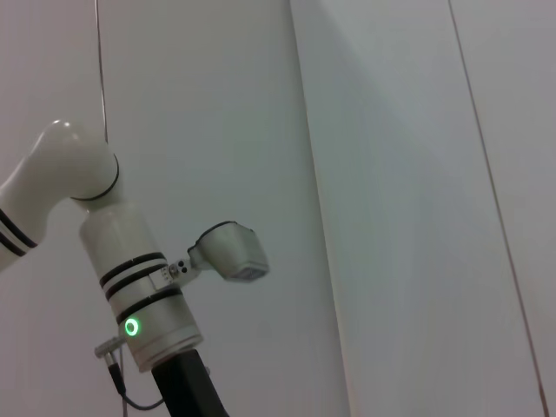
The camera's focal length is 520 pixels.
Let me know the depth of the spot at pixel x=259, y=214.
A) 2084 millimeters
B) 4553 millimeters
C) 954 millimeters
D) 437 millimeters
C)

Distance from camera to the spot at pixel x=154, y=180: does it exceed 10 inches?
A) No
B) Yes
B)

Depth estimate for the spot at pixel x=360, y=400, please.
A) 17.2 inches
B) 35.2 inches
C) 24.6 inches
B)

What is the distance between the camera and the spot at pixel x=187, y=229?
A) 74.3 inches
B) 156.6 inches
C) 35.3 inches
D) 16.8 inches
C)

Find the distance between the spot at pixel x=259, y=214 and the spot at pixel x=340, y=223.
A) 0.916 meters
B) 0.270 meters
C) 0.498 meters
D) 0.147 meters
D)

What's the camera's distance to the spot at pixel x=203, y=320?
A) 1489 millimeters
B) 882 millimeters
B)

